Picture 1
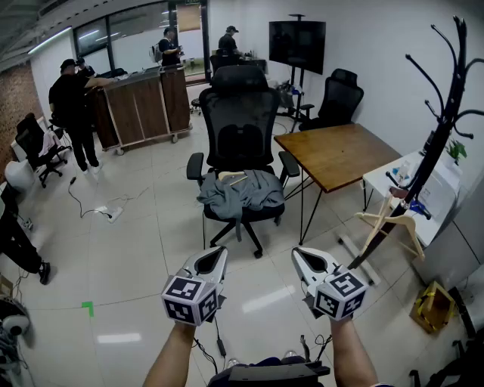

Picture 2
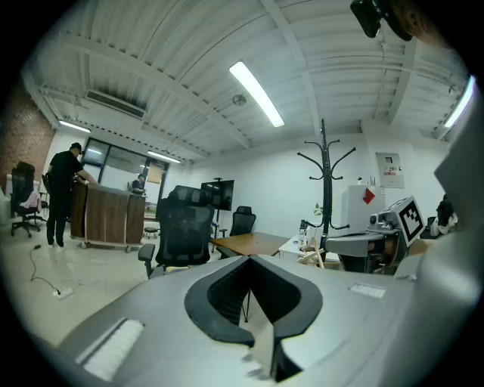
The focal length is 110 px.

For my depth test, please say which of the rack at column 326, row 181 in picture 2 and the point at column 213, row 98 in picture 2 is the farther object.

The point at column 213, row 98 in picture 2.

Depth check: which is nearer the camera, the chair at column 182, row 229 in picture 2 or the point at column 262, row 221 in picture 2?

The chair at column 182, row 229 in picture 2.

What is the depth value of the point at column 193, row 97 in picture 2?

About 1.44 m.

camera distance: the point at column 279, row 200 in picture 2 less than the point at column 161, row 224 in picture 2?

No.

